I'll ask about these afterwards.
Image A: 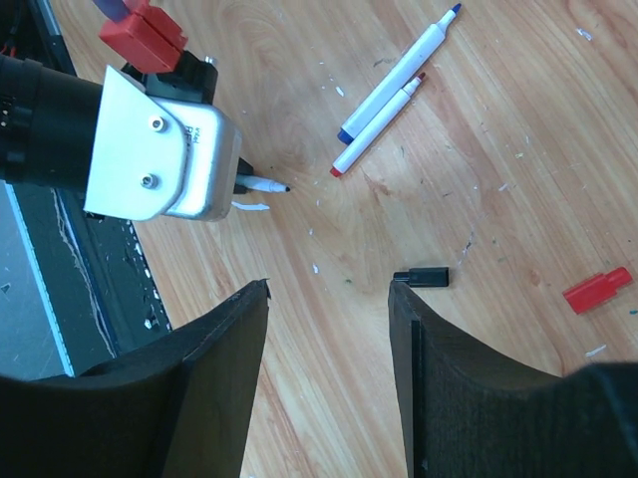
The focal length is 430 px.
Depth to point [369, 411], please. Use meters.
0.283
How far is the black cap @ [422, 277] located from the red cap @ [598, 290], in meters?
0.095
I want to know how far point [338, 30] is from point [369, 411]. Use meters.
0.263
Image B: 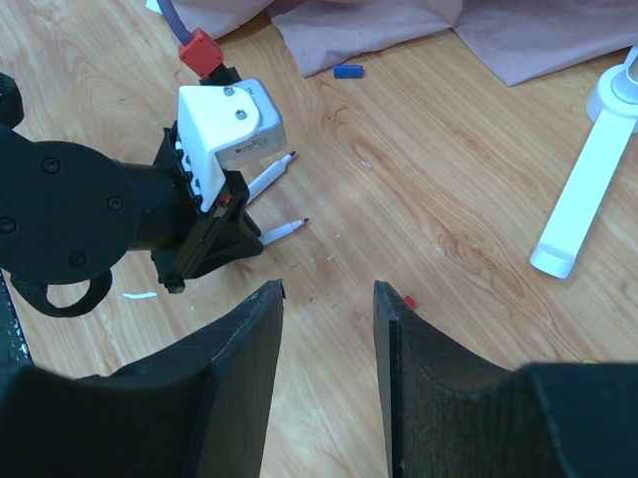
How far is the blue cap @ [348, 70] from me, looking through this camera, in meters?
0.440
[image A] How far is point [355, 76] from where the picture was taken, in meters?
0.293
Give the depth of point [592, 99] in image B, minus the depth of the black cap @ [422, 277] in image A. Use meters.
0.107
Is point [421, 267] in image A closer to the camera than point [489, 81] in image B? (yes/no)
Yes.
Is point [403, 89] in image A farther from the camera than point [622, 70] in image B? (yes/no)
No.
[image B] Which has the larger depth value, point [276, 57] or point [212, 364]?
point [276, 57]
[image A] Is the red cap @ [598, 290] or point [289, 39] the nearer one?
red cap @ [598, 290]
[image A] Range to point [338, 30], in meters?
0.300
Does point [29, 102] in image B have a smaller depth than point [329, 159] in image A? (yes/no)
No.
